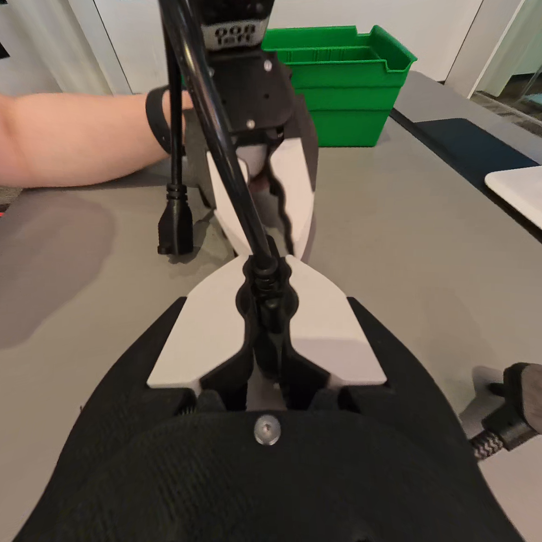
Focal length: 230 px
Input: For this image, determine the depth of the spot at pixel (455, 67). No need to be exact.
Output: The depth is 2.45 meters.
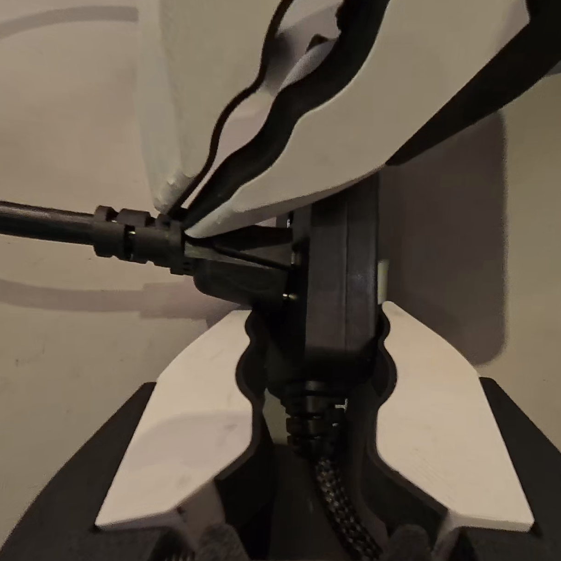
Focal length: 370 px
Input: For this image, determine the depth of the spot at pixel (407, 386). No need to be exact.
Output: The depth is 0.08 meters.
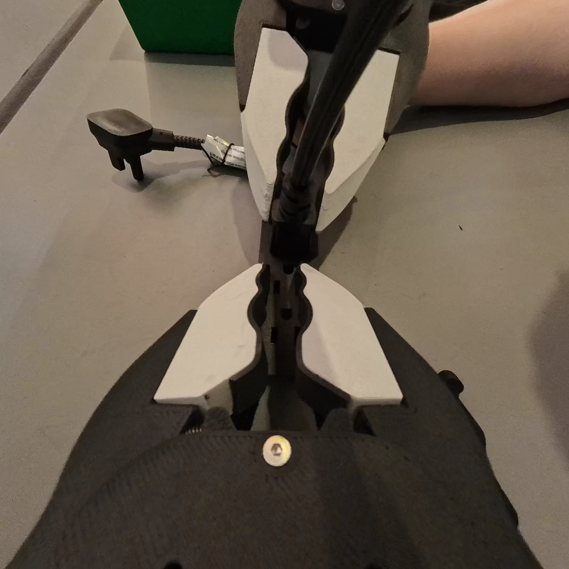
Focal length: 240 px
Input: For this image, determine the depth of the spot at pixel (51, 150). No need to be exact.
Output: The depth is 0.22 meters.
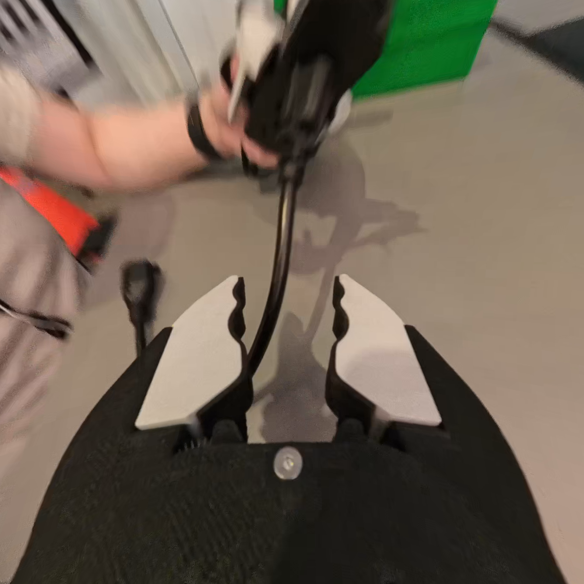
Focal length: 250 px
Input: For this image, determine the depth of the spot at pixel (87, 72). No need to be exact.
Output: The depth is 0.68 meters.
